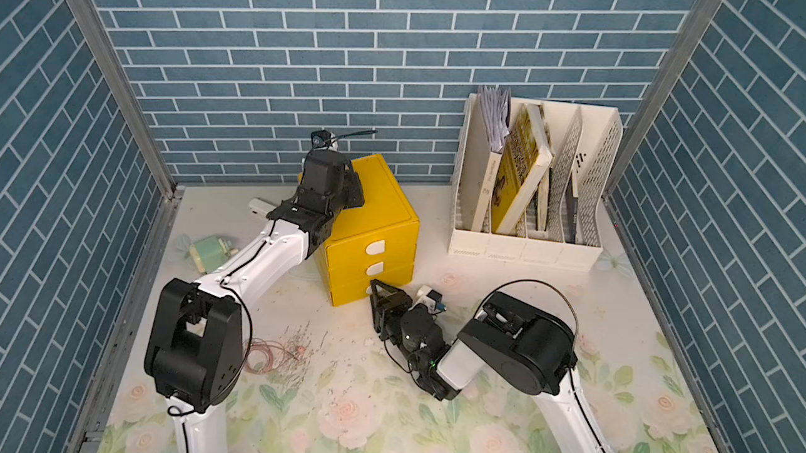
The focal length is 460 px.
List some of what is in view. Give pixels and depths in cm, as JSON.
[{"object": "yellow cover book", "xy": [525, 156], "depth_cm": 97.9}]
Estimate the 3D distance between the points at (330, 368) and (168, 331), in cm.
45.8
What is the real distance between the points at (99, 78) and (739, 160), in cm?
126.2
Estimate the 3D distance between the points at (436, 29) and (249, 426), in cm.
85.1
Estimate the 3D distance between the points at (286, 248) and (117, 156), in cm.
64.8
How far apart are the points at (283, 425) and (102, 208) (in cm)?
58.7
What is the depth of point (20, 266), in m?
0.738
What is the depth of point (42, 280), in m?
0.793
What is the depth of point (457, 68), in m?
1.013
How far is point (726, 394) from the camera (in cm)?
86.8
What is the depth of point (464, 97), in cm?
106.0
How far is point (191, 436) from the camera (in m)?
0.567
